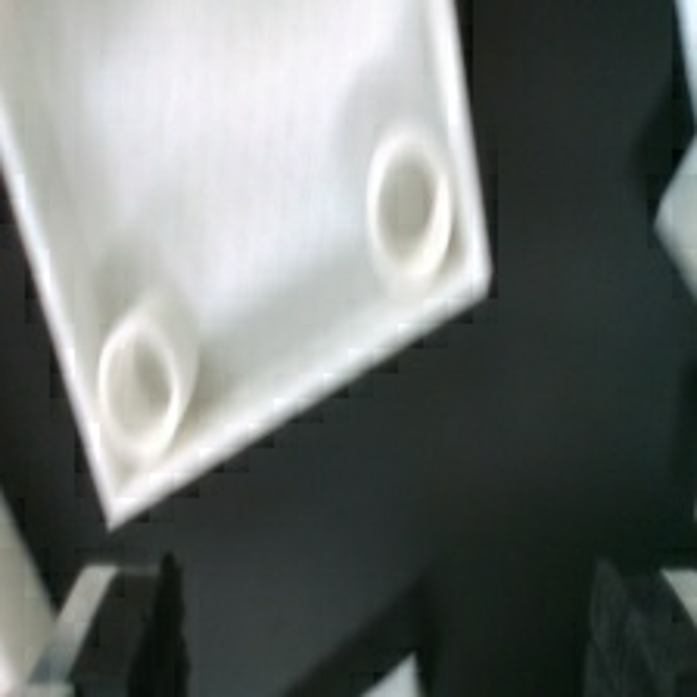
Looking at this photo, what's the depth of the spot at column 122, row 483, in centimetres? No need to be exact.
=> 20
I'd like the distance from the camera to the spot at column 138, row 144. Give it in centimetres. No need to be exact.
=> 21
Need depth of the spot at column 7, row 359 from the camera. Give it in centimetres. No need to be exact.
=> 22
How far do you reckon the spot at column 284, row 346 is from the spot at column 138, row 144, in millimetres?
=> 77
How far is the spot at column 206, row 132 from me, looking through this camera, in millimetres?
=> 205
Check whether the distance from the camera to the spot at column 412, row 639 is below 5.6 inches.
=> no
